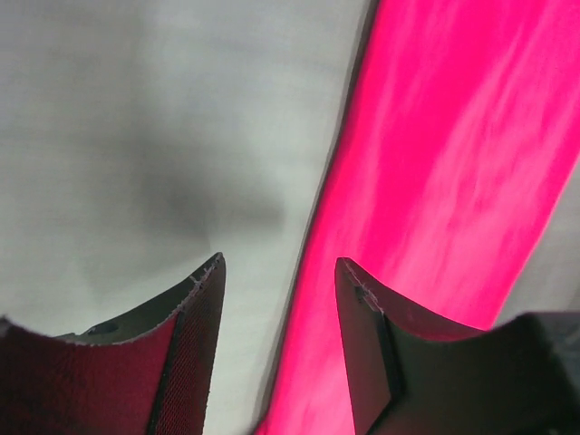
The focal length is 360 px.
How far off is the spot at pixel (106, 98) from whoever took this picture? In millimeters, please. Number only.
117

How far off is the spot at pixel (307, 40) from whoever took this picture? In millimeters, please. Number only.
142

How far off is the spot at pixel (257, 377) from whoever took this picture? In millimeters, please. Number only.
199

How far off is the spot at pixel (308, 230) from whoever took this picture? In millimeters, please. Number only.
177

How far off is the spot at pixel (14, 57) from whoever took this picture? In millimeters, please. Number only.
103

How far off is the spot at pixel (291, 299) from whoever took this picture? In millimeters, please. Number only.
189

